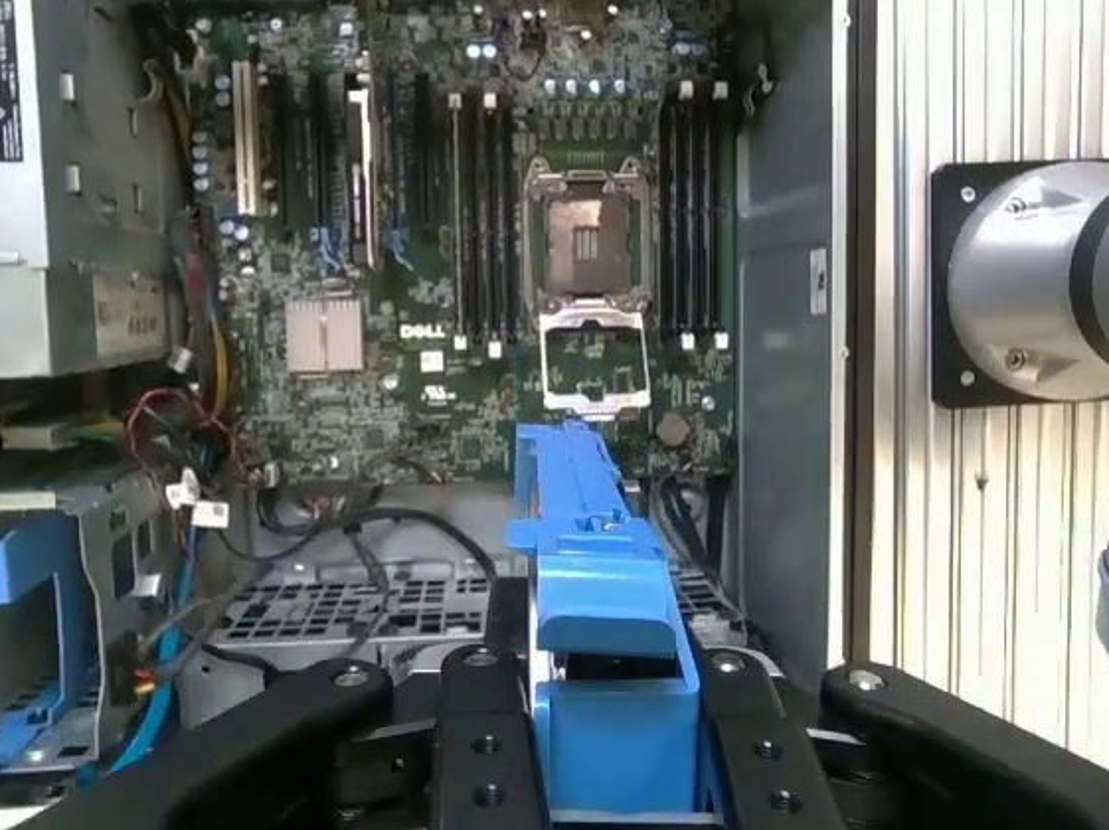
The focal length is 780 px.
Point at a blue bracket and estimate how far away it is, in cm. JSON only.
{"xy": [617, 736], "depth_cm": 9.5}
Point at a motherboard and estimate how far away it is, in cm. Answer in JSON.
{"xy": [467, 192], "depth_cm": 45.7}
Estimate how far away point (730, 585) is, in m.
0.501
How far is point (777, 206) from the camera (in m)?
0.413
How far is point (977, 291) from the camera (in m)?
0.482
